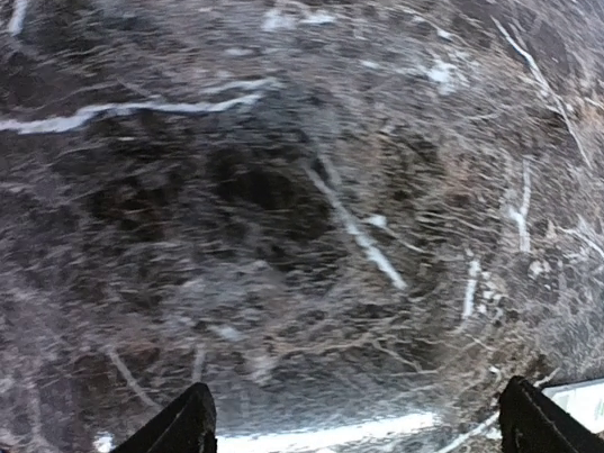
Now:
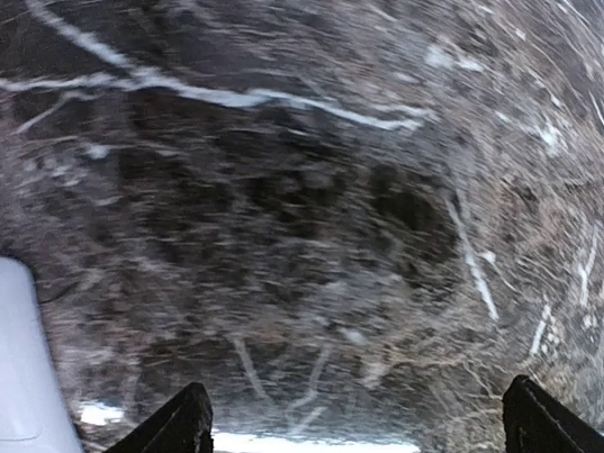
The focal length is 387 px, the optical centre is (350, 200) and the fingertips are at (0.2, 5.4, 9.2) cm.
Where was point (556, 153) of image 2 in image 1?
[452, 89]
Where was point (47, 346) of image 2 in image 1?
out of view
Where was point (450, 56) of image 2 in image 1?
[293, 16]
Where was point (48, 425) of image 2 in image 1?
out of view
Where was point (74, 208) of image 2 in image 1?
out of view
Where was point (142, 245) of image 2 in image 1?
[12, 278]
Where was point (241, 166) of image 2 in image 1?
[79, 185]
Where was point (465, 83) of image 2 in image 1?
[314, 40]
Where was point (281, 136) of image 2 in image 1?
[111, 146]
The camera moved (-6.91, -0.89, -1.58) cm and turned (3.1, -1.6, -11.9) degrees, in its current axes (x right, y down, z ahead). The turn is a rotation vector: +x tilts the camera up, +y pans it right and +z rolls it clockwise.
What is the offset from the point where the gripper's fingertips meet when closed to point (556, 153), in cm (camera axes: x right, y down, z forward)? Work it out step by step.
In image 1: (452, 89)
Lens distortion: too large to triangulate
Estimated depth ≈ 26.6 cm
Right of the camera ≈ 15.8 cm
Down from the camera ≈ -3.6 cm
From the fingertips = (right, down, depth) − fingertips = (15.8, -3.6, 26.6) − (0.2, 5.4, 9.2) = (15.6, -9.0, 17.4) cm
Between the fingers? no
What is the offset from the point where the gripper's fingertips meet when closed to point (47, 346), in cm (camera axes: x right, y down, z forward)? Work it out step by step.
In image 1: out of view, so can't triangulate
Estimated depth ≈ 12.4 cm
Right of the camera ≈ -13.2 cm
Down from the camera ≈ 6.4 cm
From the fingertips = (right, down, depth) − fingertips = (-13.2, 6.4, 12.4) − (0.2, 5.4, 9.2) = (-13.4, 1.0, 3.2) cm
Between the fingers? no
